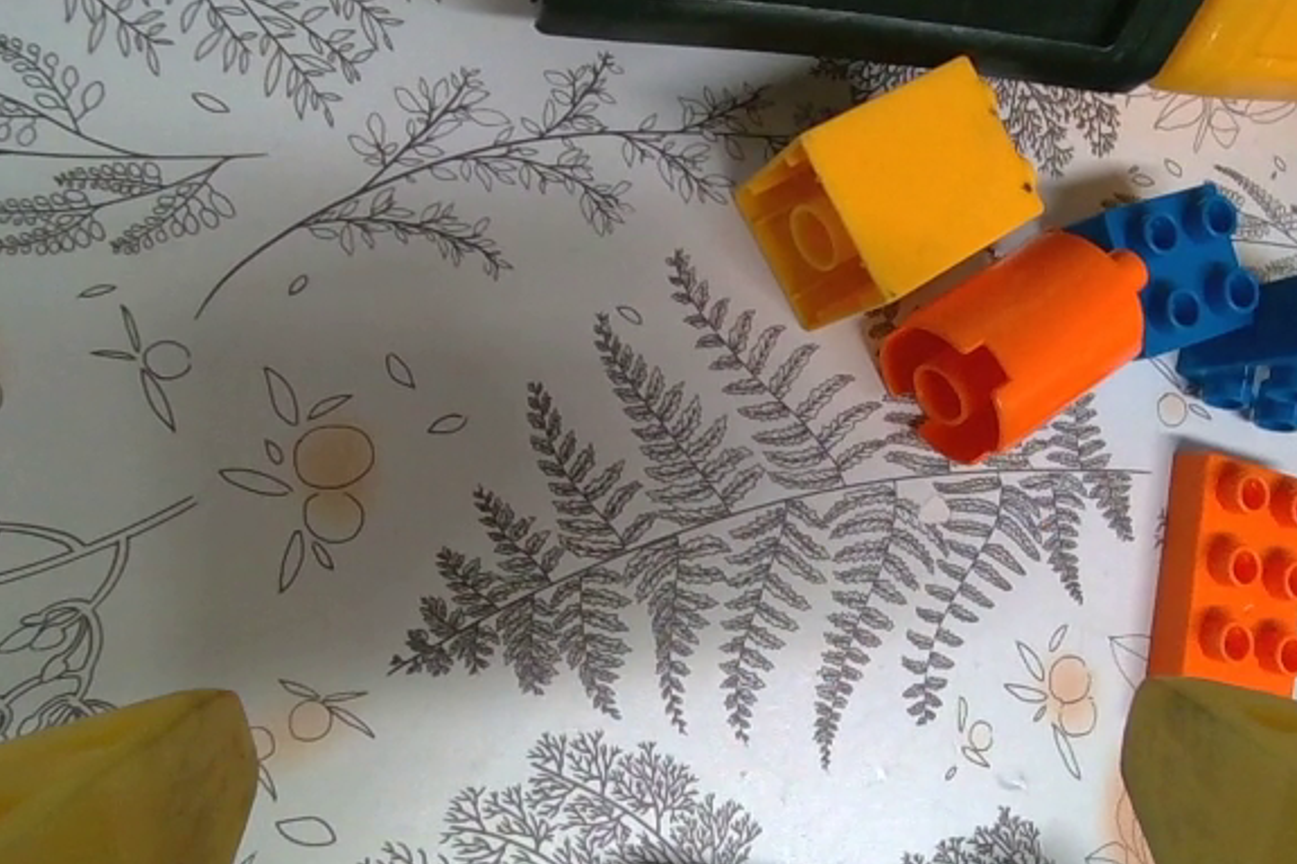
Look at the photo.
[request] Judging by the image, how wide do you think the yellow lego at <912, 181> is?
[reply] 3.2 cm
[request] Give me a length estimate for the yellow lego at <912, 181>.
[reply] 4.8 cm
[request] Check which of the yellow lego at <912, 181> and the red-orange lego at <1237, 576> is farther from the camera.
[reply] the red-orange lego
[request] Based on this photo, what's the distance between the red-orange lego at <1237, 576> and the yellow lego at <912, 181>?
[reply] 11.8 cm
